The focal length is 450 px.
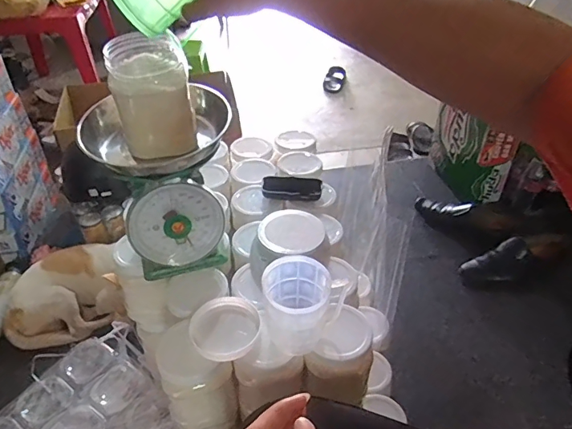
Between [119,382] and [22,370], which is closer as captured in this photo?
[119,382]

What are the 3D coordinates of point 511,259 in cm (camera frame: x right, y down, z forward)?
(60.5, 12.2, 123.4)

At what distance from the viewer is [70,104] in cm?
187.6

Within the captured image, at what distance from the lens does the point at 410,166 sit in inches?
69.11

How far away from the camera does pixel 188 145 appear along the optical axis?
0.621m

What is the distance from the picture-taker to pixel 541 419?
3.062 feet

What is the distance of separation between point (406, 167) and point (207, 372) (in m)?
1.316

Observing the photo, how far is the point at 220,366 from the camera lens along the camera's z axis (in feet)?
1.931

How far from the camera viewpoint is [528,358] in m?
1.070

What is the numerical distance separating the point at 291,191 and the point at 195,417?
401 millimetres

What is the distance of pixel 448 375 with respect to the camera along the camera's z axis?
101.7 centimetres

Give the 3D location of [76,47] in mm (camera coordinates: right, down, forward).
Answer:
(-968, -769, 2066)

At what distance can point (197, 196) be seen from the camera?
64.4 cm

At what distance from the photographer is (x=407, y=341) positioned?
1.072m

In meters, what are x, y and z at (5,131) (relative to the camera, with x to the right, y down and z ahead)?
(-0.780, -0.229, 1.236)

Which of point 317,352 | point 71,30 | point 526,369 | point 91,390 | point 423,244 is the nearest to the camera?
point 317,352

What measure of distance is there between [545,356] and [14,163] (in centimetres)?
146.2

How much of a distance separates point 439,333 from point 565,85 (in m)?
0.928

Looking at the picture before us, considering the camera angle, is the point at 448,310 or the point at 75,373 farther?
the point at 448,310

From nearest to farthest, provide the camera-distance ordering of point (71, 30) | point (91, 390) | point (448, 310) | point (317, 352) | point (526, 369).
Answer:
point (317, 352)
point (91, 390)
point (526, 369)
point (448, 310)
point (71, 30)

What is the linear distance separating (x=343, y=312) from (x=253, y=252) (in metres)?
0.171

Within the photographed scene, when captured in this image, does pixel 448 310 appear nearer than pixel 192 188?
No

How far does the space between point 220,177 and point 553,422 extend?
0.836 metres
